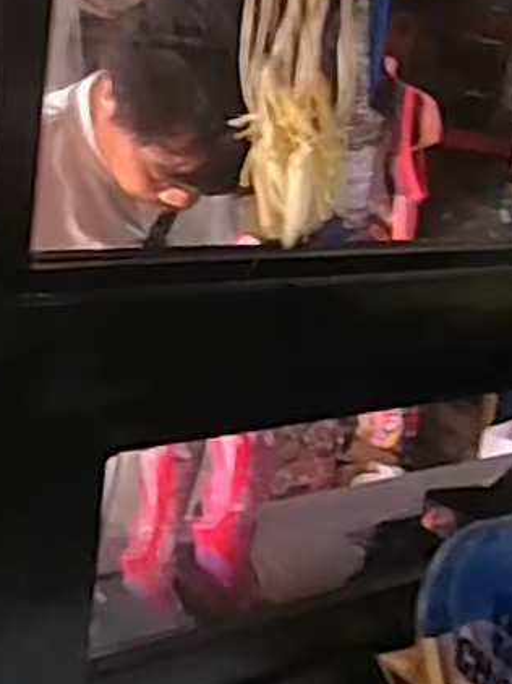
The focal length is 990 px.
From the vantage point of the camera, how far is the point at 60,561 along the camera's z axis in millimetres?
530

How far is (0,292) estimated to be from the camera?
1.493 ft

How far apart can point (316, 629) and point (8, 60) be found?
0.438m

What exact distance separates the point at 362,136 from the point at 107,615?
1.983 metres

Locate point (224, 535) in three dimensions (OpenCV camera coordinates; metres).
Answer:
(-0.027, 0.142, 0.796)

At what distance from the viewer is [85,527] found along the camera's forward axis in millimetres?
540

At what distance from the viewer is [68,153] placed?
1054mm

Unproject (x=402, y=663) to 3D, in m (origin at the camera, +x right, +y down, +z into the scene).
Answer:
(0.091, 0.202, 0.712)

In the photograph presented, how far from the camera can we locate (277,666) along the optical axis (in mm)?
689

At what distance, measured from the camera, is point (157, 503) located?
74.1cm

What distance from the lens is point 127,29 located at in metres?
0.922

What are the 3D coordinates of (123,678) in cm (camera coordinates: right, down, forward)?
(-7.8, 18.8, 61.1)

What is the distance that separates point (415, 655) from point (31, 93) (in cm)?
45.1

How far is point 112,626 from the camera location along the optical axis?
0.722 metres

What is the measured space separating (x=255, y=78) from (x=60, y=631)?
0.330m

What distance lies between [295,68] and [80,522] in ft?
0.940

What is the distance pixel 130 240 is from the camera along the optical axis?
3.516 ft
